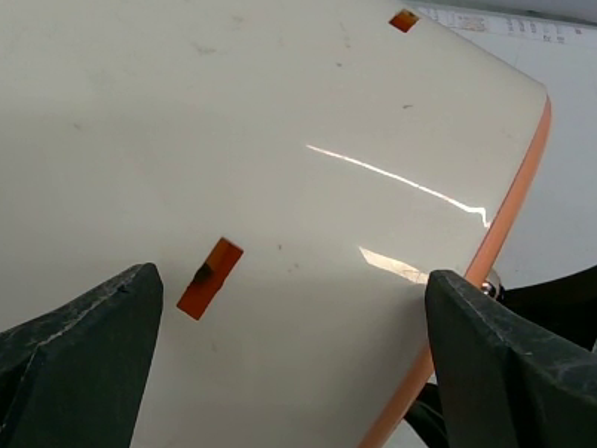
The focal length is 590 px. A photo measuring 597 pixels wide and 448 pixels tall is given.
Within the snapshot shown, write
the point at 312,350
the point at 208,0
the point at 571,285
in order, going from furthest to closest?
the point at 571,285, the point at 208,0, the point at 312,350

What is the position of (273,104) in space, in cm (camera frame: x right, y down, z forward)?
(-0.7, -3.3, 16.3)

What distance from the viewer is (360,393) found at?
151mm

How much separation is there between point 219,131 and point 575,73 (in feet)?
1.605

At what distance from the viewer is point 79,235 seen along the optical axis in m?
0.156

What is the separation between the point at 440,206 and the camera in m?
0.158

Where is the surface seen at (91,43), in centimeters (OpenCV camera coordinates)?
(-5.8, -5.1, 16.4)

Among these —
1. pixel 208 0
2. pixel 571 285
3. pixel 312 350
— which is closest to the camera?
pixel 312 350

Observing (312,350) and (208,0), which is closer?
(312,350)

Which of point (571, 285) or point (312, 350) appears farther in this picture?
point (571, 285)

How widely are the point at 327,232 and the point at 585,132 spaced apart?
0.448m

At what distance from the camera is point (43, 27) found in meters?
0.165

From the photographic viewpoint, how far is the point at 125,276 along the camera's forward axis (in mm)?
136

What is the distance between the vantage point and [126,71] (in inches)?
6.38

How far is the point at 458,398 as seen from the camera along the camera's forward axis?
0.117 metres

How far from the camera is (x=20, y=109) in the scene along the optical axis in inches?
6.27

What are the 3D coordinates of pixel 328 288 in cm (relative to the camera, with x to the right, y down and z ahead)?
(0.8, 1.7, 15.1)

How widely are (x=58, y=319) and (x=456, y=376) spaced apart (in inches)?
3.06

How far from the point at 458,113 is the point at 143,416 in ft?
0.404

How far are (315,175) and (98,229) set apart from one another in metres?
0.059

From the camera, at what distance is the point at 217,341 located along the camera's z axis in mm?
153

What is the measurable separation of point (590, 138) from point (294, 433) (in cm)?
46.5
